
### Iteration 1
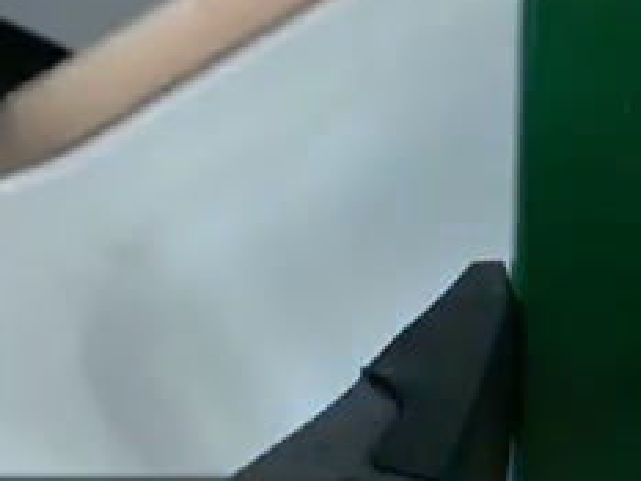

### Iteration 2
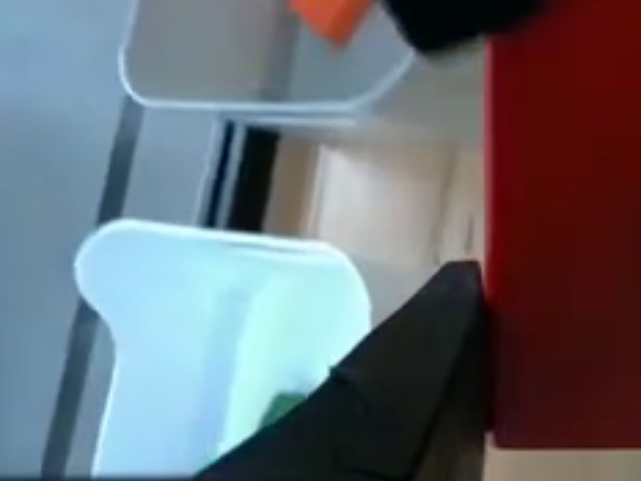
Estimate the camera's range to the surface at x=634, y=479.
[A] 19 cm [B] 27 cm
[B] 27 cm
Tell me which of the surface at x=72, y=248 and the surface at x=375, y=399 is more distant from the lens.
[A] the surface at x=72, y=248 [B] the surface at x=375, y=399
[A] the surface at x=72, y=248
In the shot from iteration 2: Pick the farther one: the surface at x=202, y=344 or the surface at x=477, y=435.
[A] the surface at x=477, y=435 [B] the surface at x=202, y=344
[B] the surface at x=202, y=344
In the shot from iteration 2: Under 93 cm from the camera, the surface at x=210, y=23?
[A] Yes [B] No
[A] Yes
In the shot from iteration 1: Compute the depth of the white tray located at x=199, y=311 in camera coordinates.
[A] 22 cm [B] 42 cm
[A] 22 cm
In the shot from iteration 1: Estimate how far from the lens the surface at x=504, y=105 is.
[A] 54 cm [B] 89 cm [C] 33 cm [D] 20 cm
[D] 20 cm
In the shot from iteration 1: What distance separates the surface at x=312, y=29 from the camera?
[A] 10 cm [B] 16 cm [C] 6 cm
[B] 16 cm
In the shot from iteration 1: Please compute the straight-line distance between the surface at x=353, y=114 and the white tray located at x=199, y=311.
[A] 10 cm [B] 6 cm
[B] 6 cm
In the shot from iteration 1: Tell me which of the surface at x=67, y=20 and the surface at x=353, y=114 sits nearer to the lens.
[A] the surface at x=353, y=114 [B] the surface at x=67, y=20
[A] the surface at x=353, y=114
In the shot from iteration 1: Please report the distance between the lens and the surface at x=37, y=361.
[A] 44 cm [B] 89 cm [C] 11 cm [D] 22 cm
[D] 22 cm
